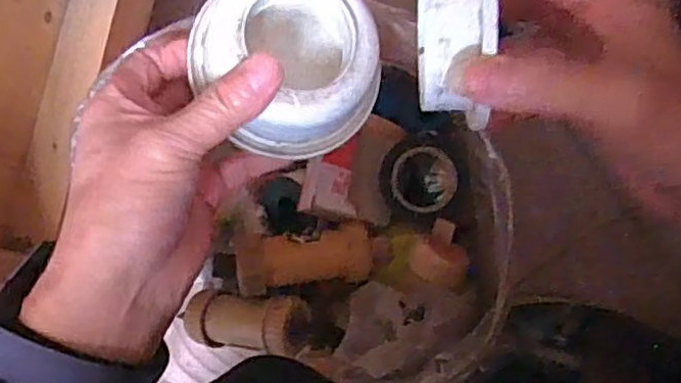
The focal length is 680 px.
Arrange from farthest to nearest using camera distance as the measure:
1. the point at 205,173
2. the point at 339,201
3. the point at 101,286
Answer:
the point at 339,201
the point at 205,173
the point at 101,286

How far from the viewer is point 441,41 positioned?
0.911 ft

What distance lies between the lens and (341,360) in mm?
410

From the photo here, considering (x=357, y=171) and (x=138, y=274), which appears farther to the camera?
(x=357, y=171)

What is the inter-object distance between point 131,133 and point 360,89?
10.7 centimetres

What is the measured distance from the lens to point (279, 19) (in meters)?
0.36

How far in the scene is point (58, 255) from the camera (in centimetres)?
28.6

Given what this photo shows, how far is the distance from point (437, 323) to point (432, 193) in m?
0.11

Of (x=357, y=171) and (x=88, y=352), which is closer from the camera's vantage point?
(x=88, y=352)

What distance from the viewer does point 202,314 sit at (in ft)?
1.56

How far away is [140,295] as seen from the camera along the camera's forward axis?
0.952 feet

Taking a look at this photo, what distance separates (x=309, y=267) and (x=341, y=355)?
0.223 ft

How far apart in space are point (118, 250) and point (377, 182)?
0.743 ft

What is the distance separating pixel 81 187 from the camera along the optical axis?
29.1 cm

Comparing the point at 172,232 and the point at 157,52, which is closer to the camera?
the point at 172,232

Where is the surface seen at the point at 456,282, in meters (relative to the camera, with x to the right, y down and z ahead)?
(0.076, 0.060, 0.445)

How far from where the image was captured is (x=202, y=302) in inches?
18.74

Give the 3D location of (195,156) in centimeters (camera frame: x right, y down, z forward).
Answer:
(-6.0, -1.4, 28.8)

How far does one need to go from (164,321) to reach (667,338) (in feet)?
1.17

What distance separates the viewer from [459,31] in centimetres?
27.5

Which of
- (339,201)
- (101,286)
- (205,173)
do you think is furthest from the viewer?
(339,201)

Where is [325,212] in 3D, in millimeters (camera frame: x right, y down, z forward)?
(-10, 15, 459)

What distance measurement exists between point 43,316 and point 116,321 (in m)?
0.03
